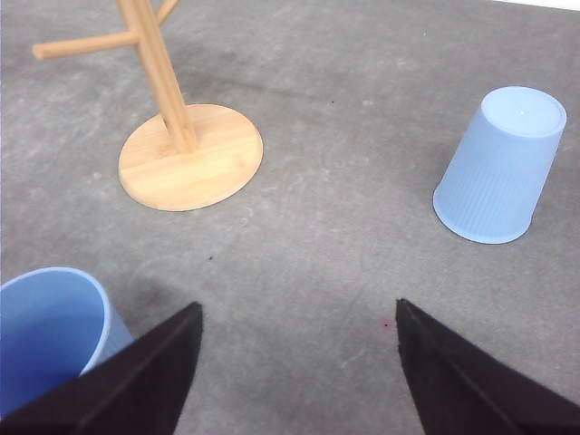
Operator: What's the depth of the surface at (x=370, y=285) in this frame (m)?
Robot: 0.337
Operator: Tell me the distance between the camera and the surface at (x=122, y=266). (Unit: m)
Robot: 0.363
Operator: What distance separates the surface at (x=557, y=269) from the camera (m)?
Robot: 0.335
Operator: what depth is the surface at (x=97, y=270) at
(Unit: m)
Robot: 0.363
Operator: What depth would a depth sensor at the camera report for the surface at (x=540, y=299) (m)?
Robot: 0.320
